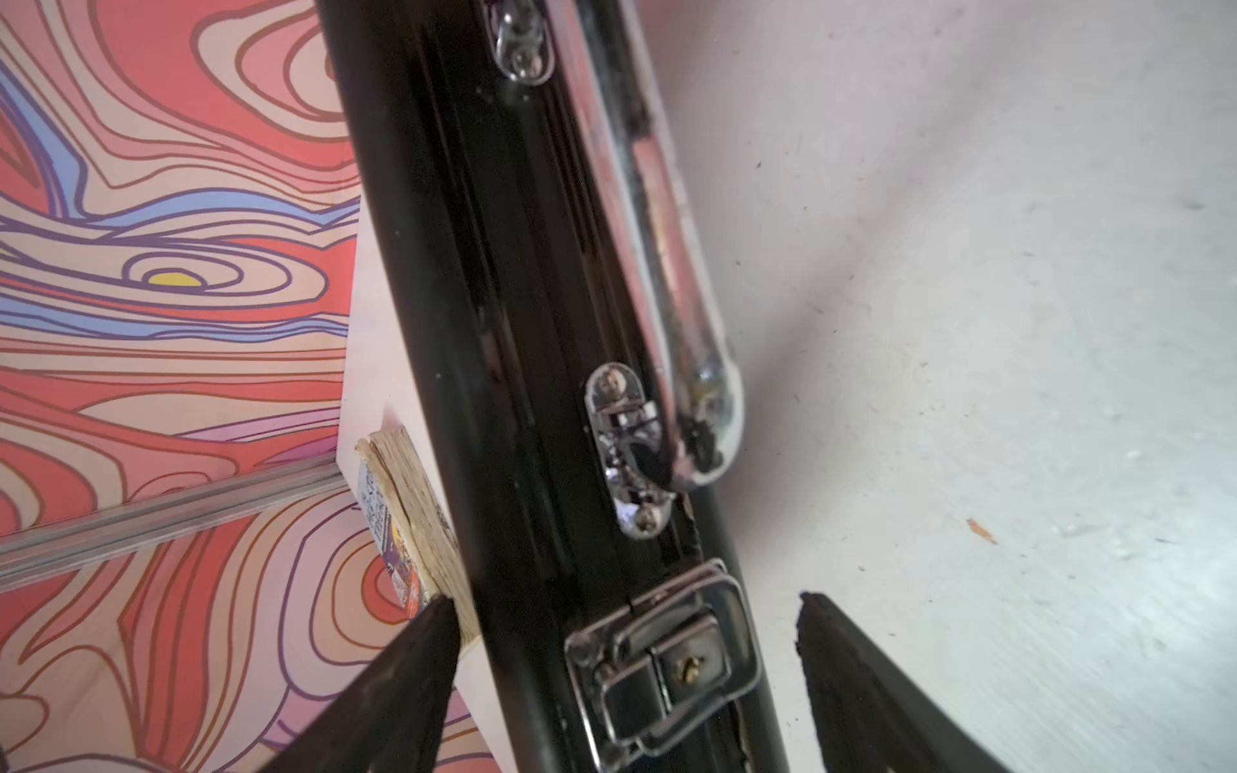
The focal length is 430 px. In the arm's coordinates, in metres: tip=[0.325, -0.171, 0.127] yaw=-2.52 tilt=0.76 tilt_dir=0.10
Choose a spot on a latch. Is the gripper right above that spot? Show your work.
Latch: at (663, 661)
Spot straight below the gripper: (620, 625)
Error right in the picture ≈ 0.010 m
Error up in the picture ≈ -0.003 m
Picture right, in the arm's axes = (cos(yaw), sin(yaw)) = (cos(-2.52), sin(-2.52)) = (-0.813, -0.582)
Picture up, in the arm's axes = (-sin(yaw), cos(yaw)) = (0.582, -0.813)
Move = error right × picture right + error up × picture up = 0.010 × (-0.813, -0.582) + (-0.003) × (0.582, -0.813) = (-0.010, -0.003) m
Goal = tip + move = (0.325, -0.171) + (-0.010, -0.003) = (0.315, -0.174) m
Distance to move = √((-0.010)² + (-0.003)²) = 0.010 m
Lined up (within 0.02 m)? 0.010 < 0.02, so yes
